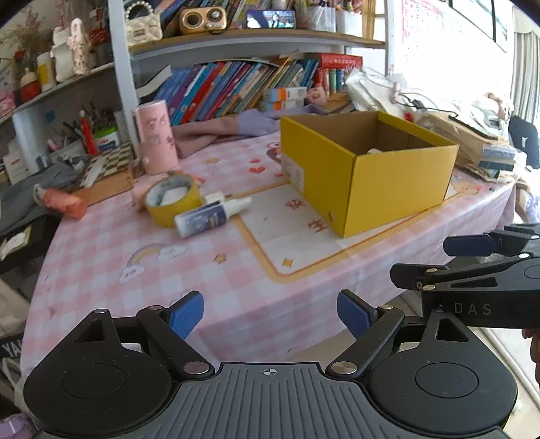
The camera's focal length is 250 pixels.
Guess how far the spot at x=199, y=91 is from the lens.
66.5 centimeters.
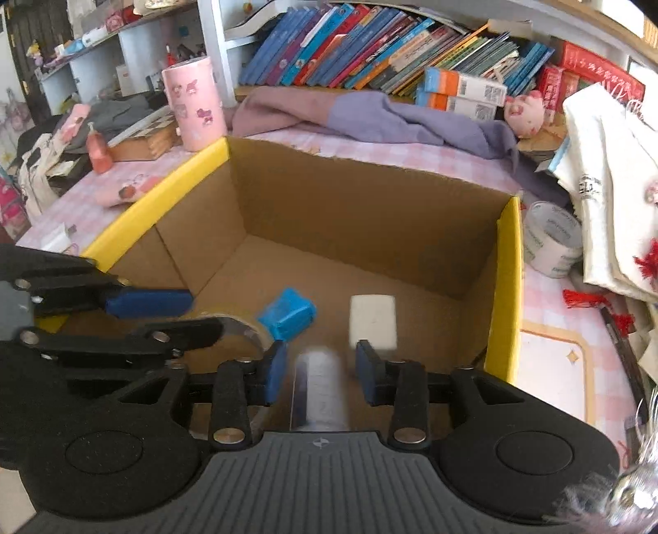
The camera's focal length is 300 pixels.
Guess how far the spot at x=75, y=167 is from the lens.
50.9 centimeters.
